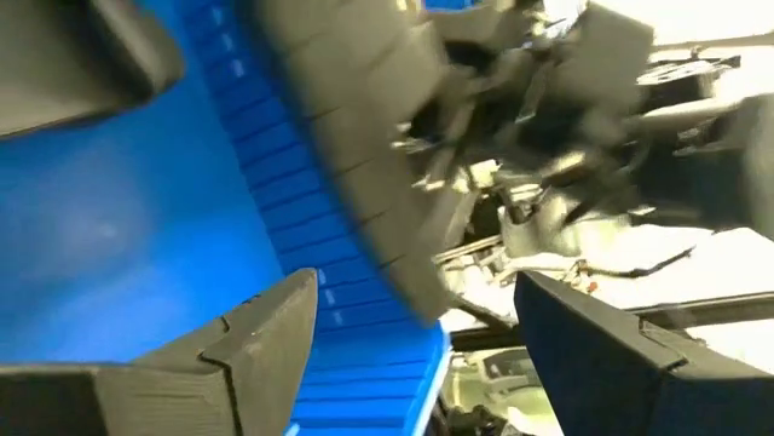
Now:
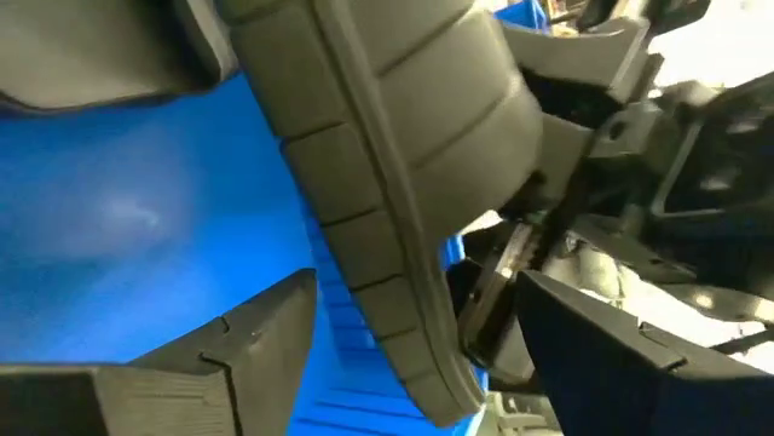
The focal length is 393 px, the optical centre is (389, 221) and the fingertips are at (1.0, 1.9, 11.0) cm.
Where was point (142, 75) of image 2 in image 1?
[76, 96]
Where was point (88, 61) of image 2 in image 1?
[23, 87]
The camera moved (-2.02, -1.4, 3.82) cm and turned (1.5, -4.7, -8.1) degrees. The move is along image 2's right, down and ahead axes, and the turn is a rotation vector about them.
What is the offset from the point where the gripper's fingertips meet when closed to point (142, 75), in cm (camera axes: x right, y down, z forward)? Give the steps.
In image 1: (76, 96)
Lens distortion: small
With the camera's turn undone = (76, 96) rotated by (-1.5, 4.7, 8.1) degrees = (146, 76)
Shift in x = 146 - 142 = 4 px, too small to triangulate
Depth ≈ 26.6 cm
Right of the camera ≈ -17.0 cm
Down from the camera ≈ -10.0 cm
Offset = (right, down, depth) - fingertips = (-17.0, -10.0, 26.6) - (1.0, 1.9, 11.0) = (-18.0, -11.9, 15.6) cm
Is that point where the fingertips would close? no
